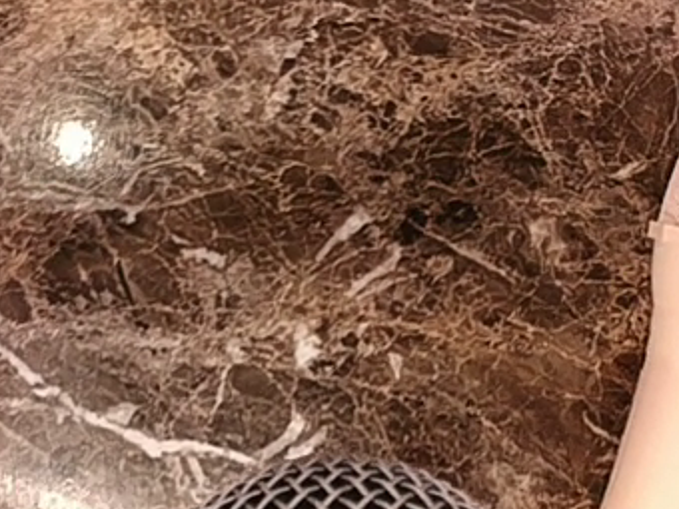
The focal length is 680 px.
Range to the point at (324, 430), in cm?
approx. 23.4 cm

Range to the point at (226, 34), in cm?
approx. 22.7 cm

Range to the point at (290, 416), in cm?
approx. 23.5 cm

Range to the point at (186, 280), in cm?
approx. 23.5 cm

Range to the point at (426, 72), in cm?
approx. 22.1 cm

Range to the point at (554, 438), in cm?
approx. 22.7 cm

